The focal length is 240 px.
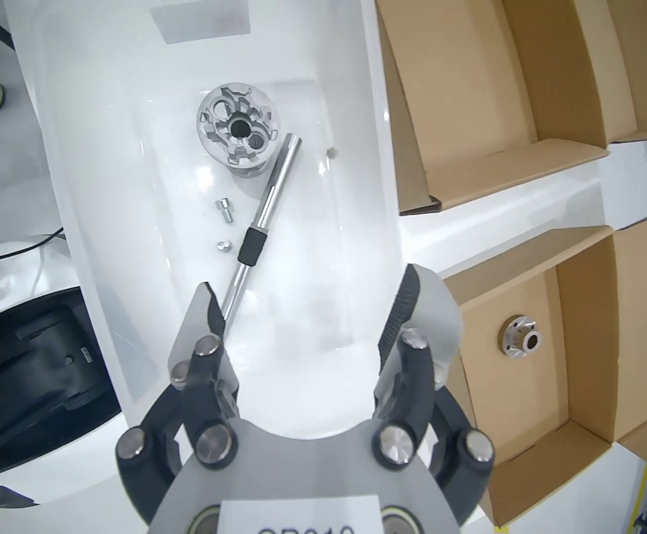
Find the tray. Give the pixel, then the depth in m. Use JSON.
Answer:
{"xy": [100, 167], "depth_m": 0.207}

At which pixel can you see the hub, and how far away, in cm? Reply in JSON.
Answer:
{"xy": [236, 129], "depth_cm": 17.8}

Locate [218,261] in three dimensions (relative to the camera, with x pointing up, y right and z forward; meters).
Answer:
(0.002, -0.099, 0.241)

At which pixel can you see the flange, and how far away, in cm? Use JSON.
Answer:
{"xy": [517, 337], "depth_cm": 29.7}

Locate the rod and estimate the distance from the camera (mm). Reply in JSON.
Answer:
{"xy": [268, 201], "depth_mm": 237}

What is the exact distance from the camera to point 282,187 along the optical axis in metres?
0.24

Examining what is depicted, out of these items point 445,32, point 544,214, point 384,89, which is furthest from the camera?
point 544,214

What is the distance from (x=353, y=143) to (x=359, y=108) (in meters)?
0.03

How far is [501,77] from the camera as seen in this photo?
0.26 m

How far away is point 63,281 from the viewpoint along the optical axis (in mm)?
226

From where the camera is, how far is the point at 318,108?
236 millimetres

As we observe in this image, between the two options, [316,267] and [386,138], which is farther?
[316,267]

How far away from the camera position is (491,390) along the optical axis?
315mm

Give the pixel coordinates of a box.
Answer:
[586,324]

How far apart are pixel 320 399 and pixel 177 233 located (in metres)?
0.23

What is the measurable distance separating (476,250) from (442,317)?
0.27 metres

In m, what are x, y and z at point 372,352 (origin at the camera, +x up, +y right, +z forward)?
(-0.104, 0.063, 0.282)

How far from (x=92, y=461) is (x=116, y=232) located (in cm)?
26.0

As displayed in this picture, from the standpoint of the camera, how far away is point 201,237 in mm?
235

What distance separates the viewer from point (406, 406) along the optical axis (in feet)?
0.21

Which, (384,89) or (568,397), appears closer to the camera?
(384,89)

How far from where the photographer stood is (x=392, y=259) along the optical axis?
0.20 m
